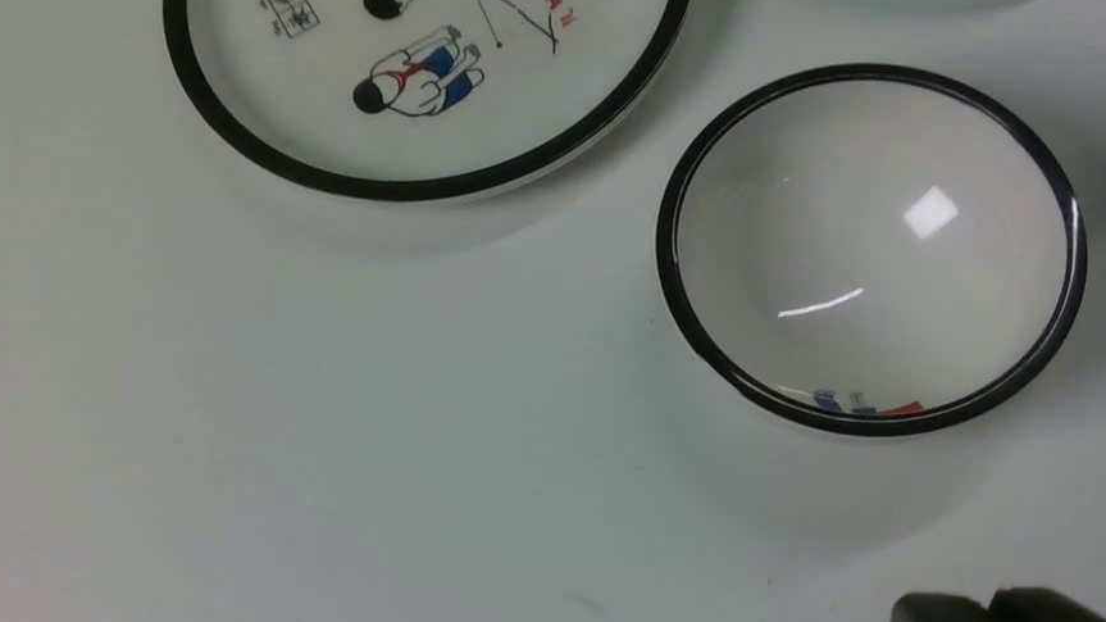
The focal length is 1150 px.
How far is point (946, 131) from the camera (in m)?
0.339
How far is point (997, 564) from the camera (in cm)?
34.0
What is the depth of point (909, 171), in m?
0.352
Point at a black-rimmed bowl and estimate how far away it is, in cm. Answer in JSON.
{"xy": [869, 248], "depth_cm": 36.2}
